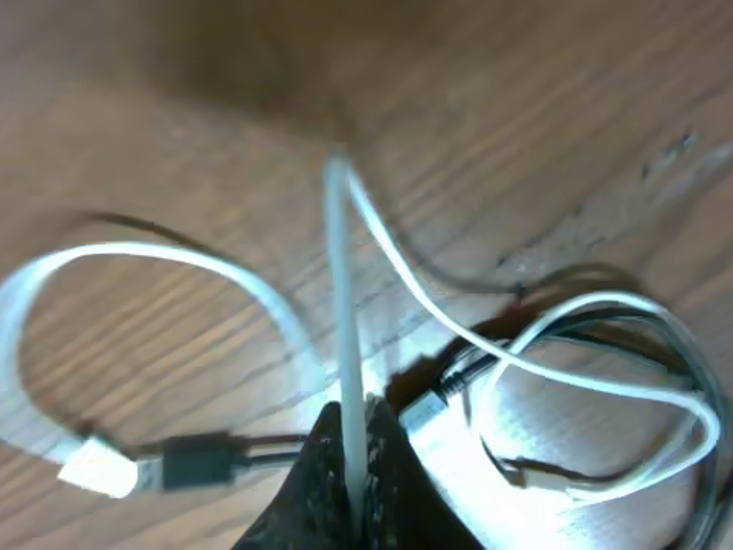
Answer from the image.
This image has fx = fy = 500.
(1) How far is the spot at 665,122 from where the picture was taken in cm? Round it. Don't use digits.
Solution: Sixteen centimetres
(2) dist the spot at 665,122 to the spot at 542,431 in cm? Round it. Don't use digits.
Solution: Twelve centimetres
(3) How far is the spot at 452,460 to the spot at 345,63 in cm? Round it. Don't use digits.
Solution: Fifteen centimetres
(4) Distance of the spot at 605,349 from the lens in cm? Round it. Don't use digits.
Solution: Eighteen centimetres
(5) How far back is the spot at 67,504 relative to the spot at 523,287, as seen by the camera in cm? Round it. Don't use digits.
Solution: Three centimetres
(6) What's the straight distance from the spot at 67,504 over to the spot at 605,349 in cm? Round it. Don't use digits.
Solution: Twenty-two centimetres
